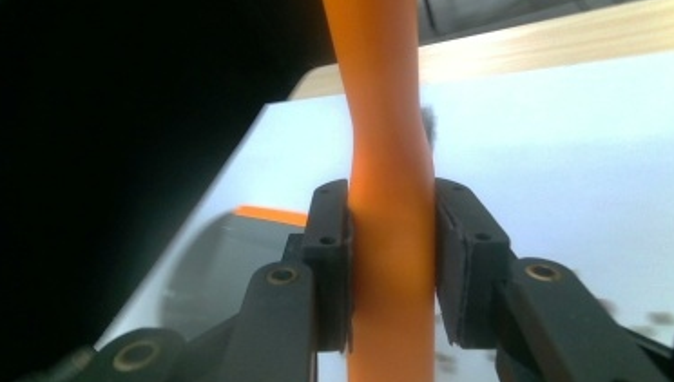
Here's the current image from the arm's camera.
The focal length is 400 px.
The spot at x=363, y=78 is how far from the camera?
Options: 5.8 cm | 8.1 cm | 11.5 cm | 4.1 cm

8.1 cm

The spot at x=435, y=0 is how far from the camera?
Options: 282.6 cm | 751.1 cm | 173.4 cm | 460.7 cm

173.4 cm

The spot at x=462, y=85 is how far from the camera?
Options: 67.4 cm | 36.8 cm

36.8 cm

